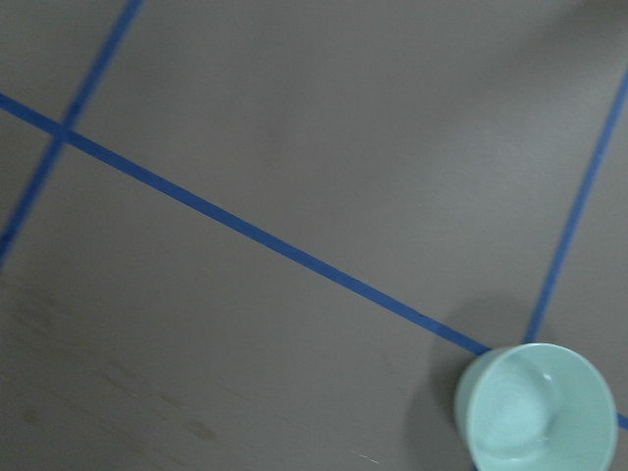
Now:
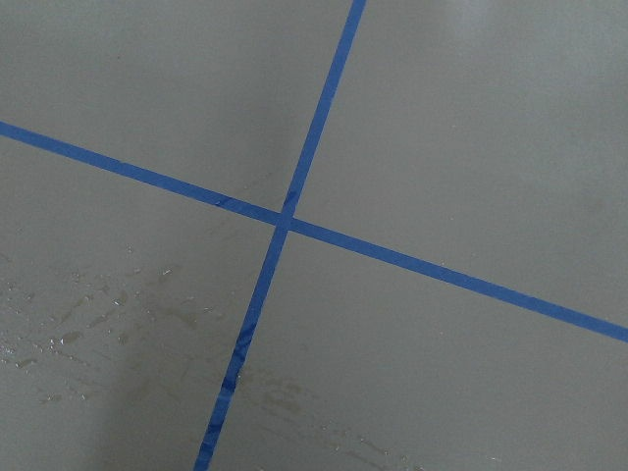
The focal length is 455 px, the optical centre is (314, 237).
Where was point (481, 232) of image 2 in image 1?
[236, 168]
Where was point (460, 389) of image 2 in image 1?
[182, 313]
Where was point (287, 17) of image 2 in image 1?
out of view
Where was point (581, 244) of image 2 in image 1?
[329, 200]
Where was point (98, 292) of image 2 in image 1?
out of view
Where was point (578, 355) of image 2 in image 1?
[303, 301]
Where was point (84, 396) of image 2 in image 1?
out of view
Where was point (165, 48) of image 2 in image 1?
out of view
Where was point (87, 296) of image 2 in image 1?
out of view
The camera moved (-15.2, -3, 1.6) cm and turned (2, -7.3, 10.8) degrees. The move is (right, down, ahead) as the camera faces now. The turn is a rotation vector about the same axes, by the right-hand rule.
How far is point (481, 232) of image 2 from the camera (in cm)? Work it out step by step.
In image 1: (236, 168)
Lens distortion: small
Corrected for the turn = (236, 168) rotated by (-2, 7.3, -10.8) degrees = (285, 195)
Disparity in x = 285 - 481 = -196 px
Pixels from centre = 285 - 314 = -29 px
Depth = (focal length * move right - pixels from centre * move ahead) / disparity = (455 * (-15.2) - (-29) * 1.6) / (-196) = (-6916 - (-46.4)) / (-196) = -6869.6 / (-196) = 35.0 cm
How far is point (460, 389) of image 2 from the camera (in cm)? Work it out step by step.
In image 1: (182, 313)
Lens distortion: small
Corrected for the turn = (182, 313) rotated by (-2, 7.3, -10.8) degrees = (259, 345)
Disparity in x = 259 - 460 = -201 px
Pixels from centre = 259 - 314 = -55 px
Depth = (focal length * move right - pixels from centre * move ahead) / disparity = (455 * (-15.2) - (-55) * 1.6) / (-201) = (-6916 - (-88)) / (-201) = -6828 / (-201) = 34.0 cm
